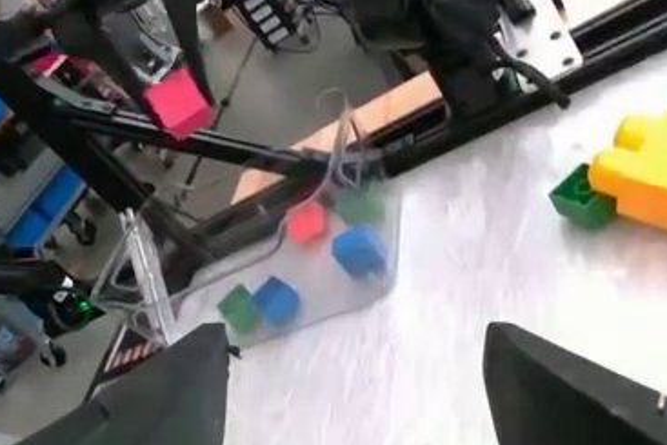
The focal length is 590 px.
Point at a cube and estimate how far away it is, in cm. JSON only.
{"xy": [179, 102], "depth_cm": 37.6}
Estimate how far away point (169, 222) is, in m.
0.668
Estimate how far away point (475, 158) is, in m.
0.507
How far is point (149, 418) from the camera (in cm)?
6.8
